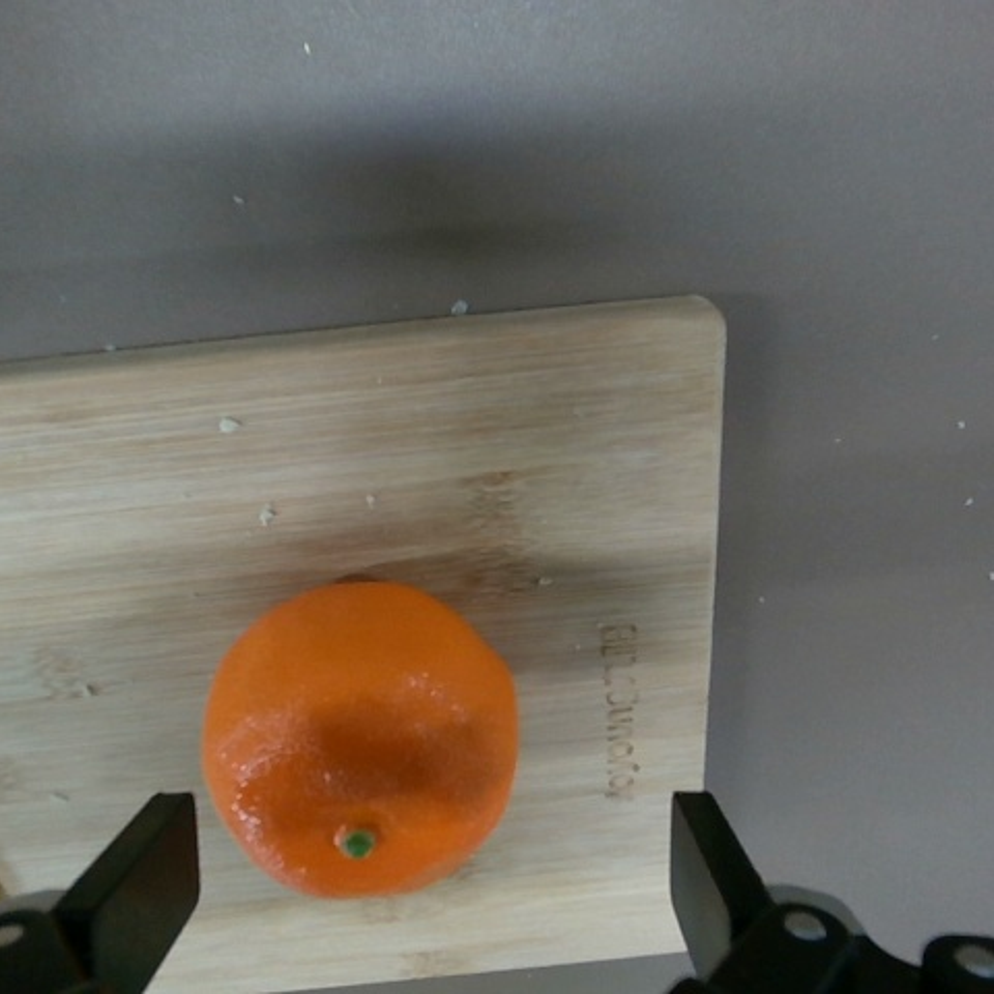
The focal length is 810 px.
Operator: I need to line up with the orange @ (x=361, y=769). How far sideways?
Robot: 1.6 cm left
